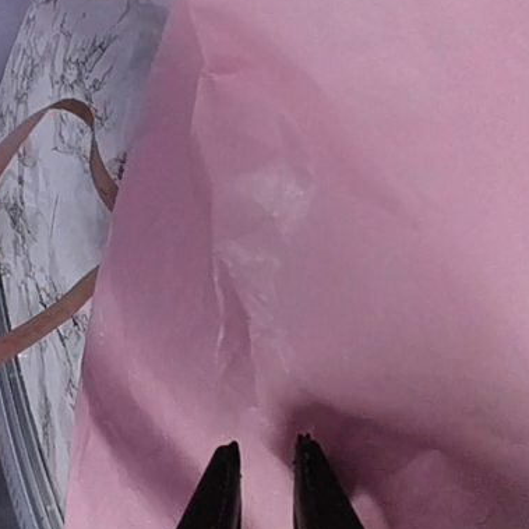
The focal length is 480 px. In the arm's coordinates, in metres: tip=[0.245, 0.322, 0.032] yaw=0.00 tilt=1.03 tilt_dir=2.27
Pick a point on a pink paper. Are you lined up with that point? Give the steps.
Pink paper: pixel (418, 224)
Spot straight below the gripper: (285, 461)
Gap right in the picture: about 0.033 m
Gap up in the picture: about 0.047 m
Picture right, in the arm's axes = (cos(yaw), sin(yaw)) = (cos(0.00), sin(0.00)) = (1.000, 0.000)
Picture up, in the arm's axes = (-sin(yaw), cos(yaw)) = (0.000, 1.000)
Move = gap right * picture right + gap up * picture up = 0.033 * (1.000, 0.000) + 0.047 * (0.000, 1.000) = (0.033, 0.047) m
Target = tip + move = (0.245, 0.322) + (0.033, 0.047) = (0.278, 0.369) m
Length of the move = sqrt(0.033^2 + 0.047^2) = 0.057 m
Lined up (within 0.02 m)? 0.057 >= 0.02, so no
